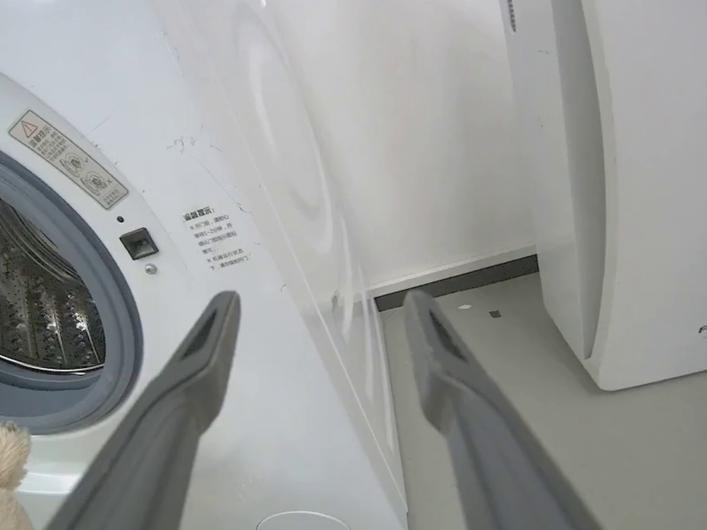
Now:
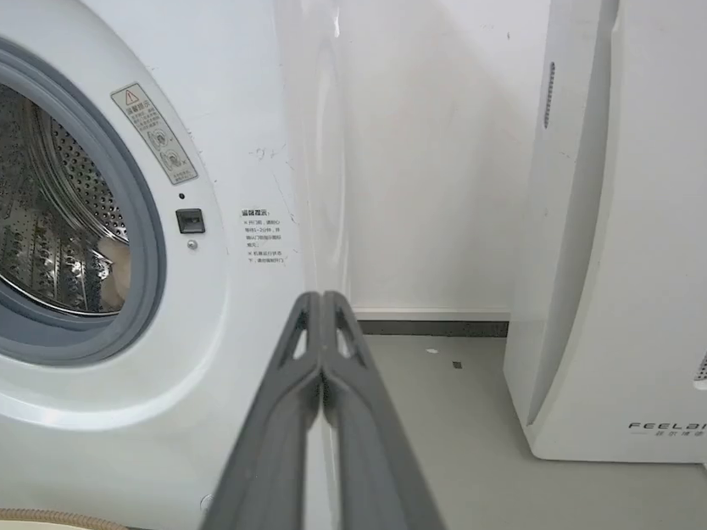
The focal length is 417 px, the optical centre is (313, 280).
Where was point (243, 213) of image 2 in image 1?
[186, 217]
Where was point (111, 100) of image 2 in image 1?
[10, 137]
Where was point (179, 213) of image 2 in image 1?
[124, 238]
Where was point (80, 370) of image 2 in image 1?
[91, 429]
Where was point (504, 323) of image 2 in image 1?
[532, 257]
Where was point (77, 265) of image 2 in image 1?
[80, 320]
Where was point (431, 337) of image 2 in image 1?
[460, 293]
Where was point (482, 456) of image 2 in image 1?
[545, 405]
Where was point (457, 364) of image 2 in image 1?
[494, 313]
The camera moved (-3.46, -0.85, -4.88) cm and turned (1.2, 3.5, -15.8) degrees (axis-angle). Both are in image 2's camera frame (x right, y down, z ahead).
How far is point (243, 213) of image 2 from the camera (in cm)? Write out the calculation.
In image 1: (186, 217)
Lens distortion: small
With the camera's turn undone = (186, 217) rotated by (-1.2, -3.5, 15.8) degrees = (180, 188)
Disparity in x = 180 - 243 = -63 px
Pixels from centre = 180 - 313 = -133 px
Depth = (focal length × move right - pixels from centre × move ahead) / disparity = (417 × (-3.46) - (-133) × (-4.88)) / (-63) = (-1442.82 - 649.04) / (-63) = -2091.86 / (-63) = 33.2 cm
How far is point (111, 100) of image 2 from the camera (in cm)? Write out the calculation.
In image 1: (10, 137)
Lens distortion: small
With the camera's turn undone = (10, 137) rotated by (-1.2, -3.5, 15.8) degrees = (25, 57)
Disparity in x = 25 - 111 = -86 px
Pixels from centre = 25 - 313 = -288 px
Depth = (focal length × move right - pixels from centre × move ahead) / disparity = (417 × (-3.46) - (-288) × (-4.88)) / (-86) = (-1442.82 - 1405.44) / (-86) = -2848.26 / (-86) = 33.1 cm
